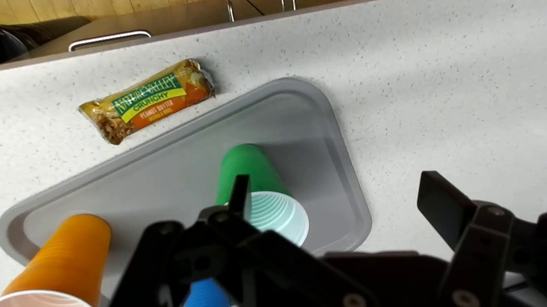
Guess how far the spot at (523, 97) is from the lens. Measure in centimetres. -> 41.4 centimetres
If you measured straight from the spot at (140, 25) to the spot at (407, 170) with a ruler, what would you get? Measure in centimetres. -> 69.8 centimetres
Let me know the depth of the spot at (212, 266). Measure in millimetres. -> 104 millimetres
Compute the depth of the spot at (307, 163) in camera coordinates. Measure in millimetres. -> 401 millimetres
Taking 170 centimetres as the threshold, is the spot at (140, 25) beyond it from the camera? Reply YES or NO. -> NO
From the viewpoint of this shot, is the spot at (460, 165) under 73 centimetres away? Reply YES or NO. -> YES
